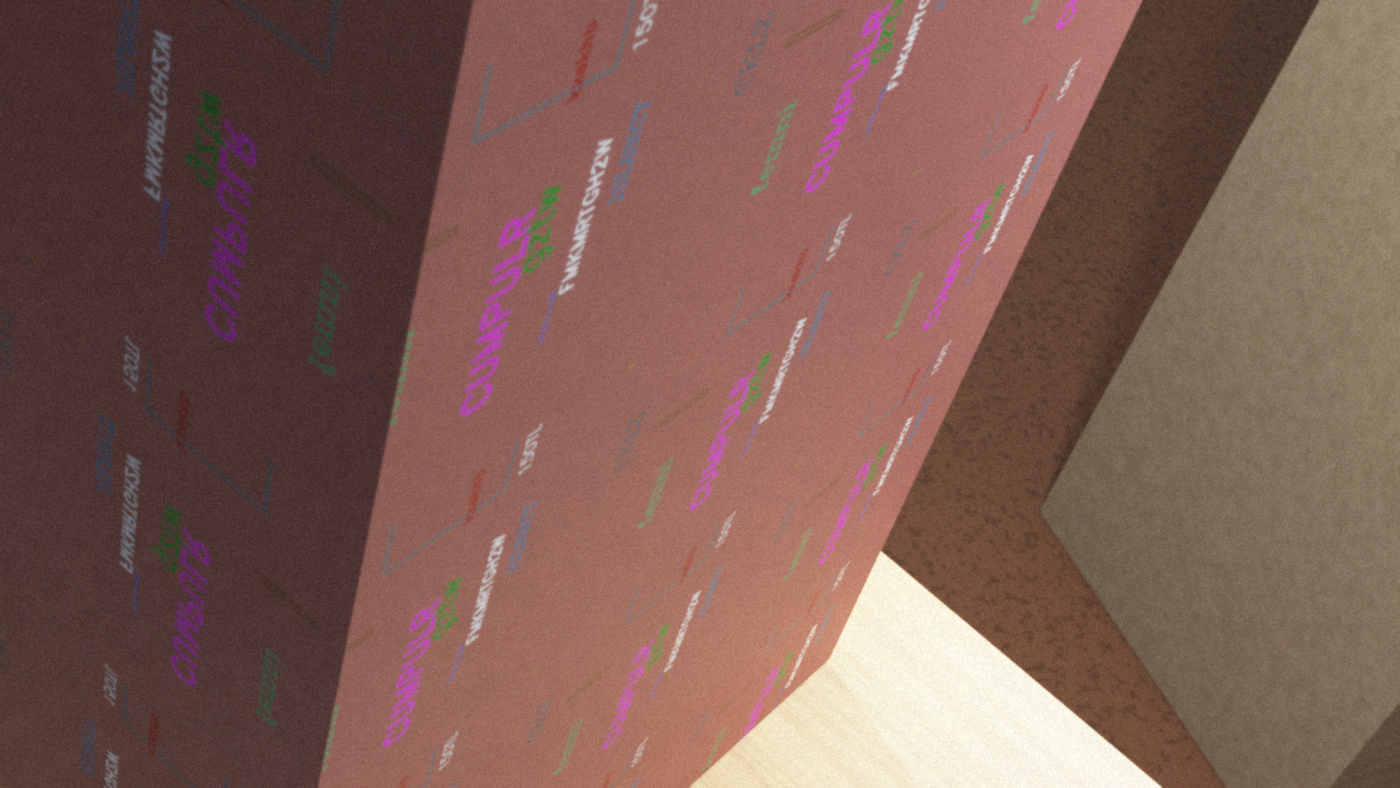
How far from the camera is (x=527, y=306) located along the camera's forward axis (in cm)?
19.6

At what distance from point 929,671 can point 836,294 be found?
0.536 feet

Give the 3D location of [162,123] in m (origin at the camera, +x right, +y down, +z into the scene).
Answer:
(-0.050, -0.025, 0.189)

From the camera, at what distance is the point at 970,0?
0.788 feet

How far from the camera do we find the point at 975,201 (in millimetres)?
293

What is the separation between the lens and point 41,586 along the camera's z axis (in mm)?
252

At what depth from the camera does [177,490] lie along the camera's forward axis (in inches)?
8.62

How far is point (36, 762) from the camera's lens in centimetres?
27.9

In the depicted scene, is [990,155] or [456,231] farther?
[990,155]

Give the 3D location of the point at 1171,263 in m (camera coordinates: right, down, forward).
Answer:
(0.676, -0.187, 2.940)

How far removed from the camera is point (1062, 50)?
28.1 centimetres

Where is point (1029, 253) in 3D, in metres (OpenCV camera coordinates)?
(0.462, -0.197, 2.877)

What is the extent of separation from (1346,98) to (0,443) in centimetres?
189.4

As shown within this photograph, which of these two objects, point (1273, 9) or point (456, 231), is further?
point (1273, 9)

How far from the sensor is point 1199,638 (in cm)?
228.9

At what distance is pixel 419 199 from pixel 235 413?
0.045 m

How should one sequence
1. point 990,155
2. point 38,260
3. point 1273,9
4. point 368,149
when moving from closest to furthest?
point 368,149 → point 38,260 → point 990,155 → point 1273,9

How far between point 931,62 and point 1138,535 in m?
2.177

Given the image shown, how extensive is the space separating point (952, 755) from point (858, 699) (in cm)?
2.1

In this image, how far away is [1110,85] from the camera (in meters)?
3.223

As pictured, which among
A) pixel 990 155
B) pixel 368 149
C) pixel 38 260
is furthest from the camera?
pixel 990 155
